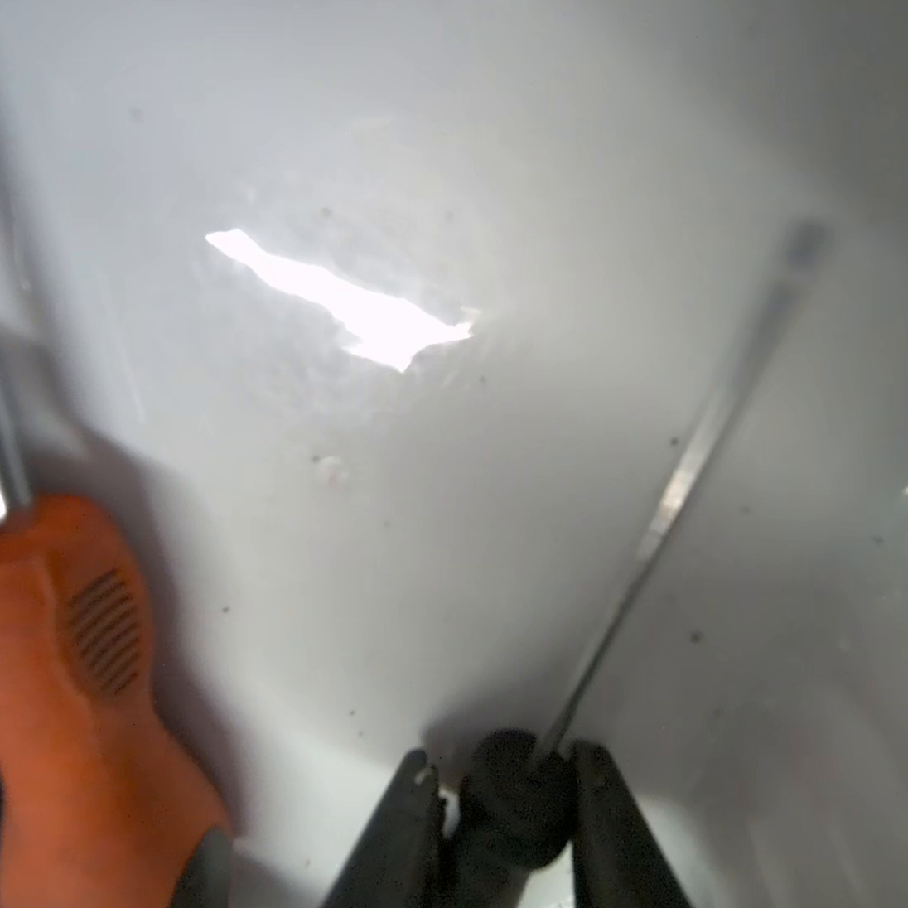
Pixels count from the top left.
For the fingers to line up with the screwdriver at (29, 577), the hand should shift 59 millimeters left.
